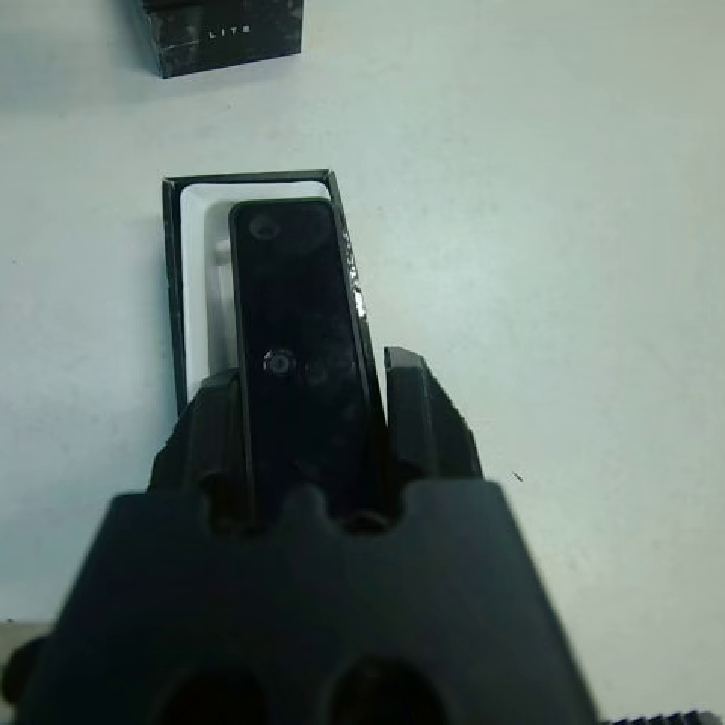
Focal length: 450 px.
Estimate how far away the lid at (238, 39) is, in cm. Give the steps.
Actual size ≈ 6.1 cm
Edges: (136, 39), (301, 39)
Size in pixels = 301 − 136 = 165 px
Distance = focal length × actual size ÷ size in pixels = 450 × 6.1 ÷ 165 = 16.6 cm
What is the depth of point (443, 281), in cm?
14.6
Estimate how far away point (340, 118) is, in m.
0.161
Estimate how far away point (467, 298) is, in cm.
14.5
